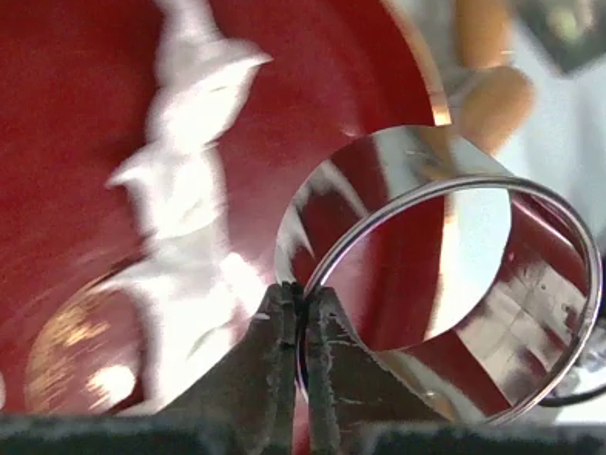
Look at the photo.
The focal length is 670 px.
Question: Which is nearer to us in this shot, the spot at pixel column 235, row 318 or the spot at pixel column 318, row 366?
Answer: The spot at pixel column 318, row 366

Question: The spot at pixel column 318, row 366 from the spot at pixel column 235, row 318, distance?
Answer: 15 cm

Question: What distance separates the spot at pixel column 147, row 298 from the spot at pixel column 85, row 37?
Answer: 9 cm

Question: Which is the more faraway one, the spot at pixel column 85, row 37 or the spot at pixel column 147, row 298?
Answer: The spot at pixel column 147, row 298

